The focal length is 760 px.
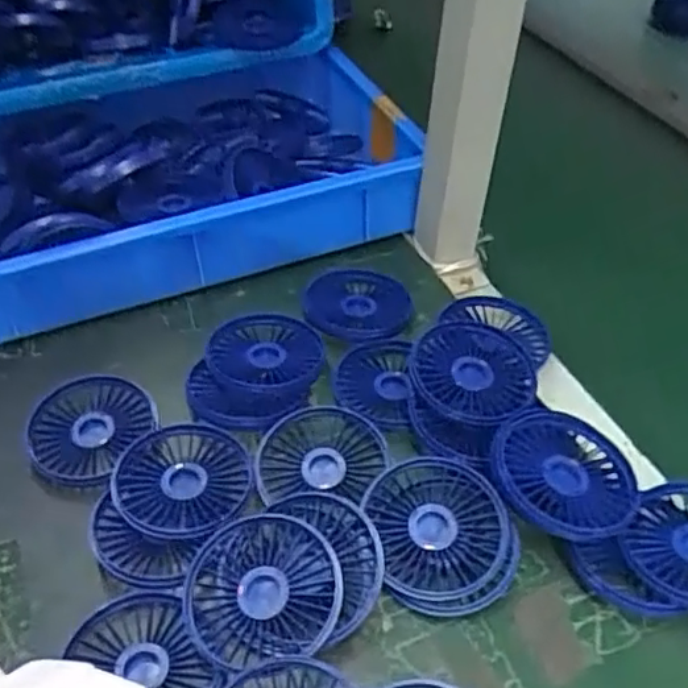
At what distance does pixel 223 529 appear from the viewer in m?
0.457

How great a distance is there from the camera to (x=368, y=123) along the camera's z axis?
0.775m

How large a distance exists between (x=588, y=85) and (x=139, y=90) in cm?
54.7

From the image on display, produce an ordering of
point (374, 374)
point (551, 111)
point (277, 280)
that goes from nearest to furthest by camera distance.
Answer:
point (374, 374) < point (277, 280) < point (551, 111)

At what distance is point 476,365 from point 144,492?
240 mm

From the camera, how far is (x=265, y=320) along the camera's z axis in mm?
599

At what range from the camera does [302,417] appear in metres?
0.528

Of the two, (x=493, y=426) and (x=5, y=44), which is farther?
(x=5, y=44)

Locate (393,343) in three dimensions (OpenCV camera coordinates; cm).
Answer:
(3.8, 0.0, 59.3)

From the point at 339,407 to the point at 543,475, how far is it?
0.143m

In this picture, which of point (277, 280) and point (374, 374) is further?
point (277, 280)

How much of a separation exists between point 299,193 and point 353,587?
31.7 cm

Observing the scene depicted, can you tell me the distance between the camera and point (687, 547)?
1.479 feet

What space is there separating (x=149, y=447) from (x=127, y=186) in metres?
0.245

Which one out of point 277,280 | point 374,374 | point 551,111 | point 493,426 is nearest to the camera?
point 493,426

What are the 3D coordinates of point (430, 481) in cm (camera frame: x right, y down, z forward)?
(5.5, 8.7, 48.3)

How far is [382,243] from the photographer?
0.671 metres

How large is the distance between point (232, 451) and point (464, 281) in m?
0.263

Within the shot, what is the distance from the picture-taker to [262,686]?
16.05 inches

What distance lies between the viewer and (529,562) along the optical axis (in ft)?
1.532

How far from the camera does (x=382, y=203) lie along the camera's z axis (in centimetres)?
66.8

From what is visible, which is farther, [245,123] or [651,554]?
[245,123]

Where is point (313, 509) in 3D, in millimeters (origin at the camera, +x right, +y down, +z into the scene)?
(-19, 101, 466)
